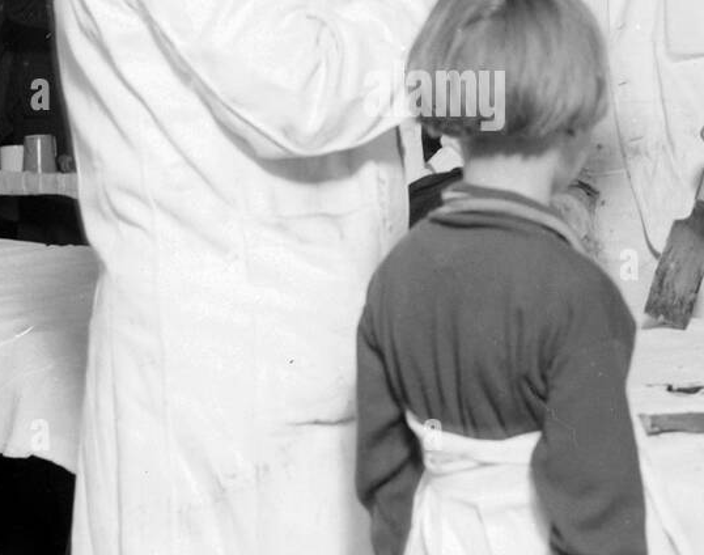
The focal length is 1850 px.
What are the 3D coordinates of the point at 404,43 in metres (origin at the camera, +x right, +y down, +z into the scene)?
(0.06, -0.26, 2.09)

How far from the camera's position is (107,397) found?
2.27 m

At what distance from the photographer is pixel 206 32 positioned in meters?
2.05

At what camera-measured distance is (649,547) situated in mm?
1808

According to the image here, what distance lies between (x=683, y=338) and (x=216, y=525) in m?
0.90

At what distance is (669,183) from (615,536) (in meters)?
1.71

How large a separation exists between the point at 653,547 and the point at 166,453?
0.66m

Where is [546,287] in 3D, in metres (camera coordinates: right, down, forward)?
(0.19, 0.01, 1.78)

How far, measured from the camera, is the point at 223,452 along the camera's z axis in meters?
2.23

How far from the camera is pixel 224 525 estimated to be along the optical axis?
2.24 meters

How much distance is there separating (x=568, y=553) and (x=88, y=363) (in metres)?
0.83

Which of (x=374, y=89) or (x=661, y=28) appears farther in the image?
(x=661, y=28)

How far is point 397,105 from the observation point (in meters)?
2.10

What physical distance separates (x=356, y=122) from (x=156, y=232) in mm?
289

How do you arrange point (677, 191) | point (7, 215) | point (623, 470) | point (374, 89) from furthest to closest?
point (7, 215) → point (677, 191) → point (374, 89) → point (623, 470)

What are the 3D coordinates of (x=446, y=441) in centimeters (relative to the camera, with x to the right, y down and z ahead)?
(9, 16, 185)

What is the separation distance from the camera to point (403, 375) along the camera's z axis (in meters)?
1.88

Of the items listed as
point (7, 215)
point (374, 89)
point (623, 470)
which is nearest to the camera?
point (623, 470)

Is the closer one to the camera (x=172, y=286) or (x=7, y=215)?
(x=172, y=286)

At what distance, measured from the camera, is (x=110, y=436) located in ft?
7.44

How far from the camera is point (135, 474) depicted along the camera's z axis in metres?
2.24

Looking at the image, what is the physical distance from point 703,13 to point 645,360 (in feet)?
3.06
